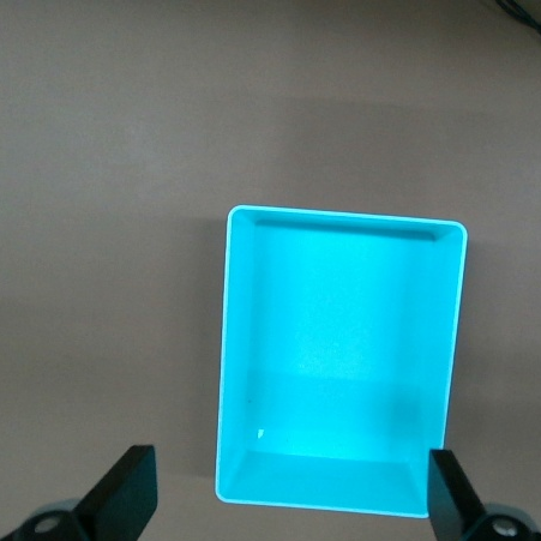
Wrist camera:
**Question:** Give me the range from the camera to the turquoise bin at x=341, y=305. A rough figure will do.
**Answer:** That's 0.58 meters.

**Question:** Estimate how far the turquoise bin at x=341, y=305 sits to the left or right of the gripper tips. A rough figure will do.
**Answer:** About 0.03 meters to the right.

